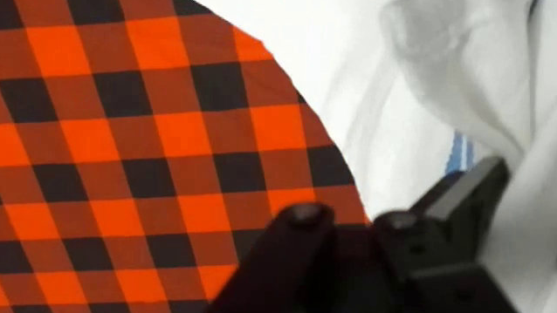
Subtracting the depth of the spot at <445, 281> from that of the spot at <393, 226> gives 26 mm.
Subtracting the depth of the spot at <397, 258> from that of the spot at <150, 257> gives 518 mm.
Subtracting the depth of the spot at <548, 199> from that of the spot at <66, 129> gives 433 mm.
From the look of it, the spot at <45, 140> is 583 mm from the camera.
The segment joining the spot at <45, 140> and the spot at <548, 199> has a length of 512 mm.
The segment joining the spot at <445, 281> and the spot at <66, 129> has a length of 514 mm.
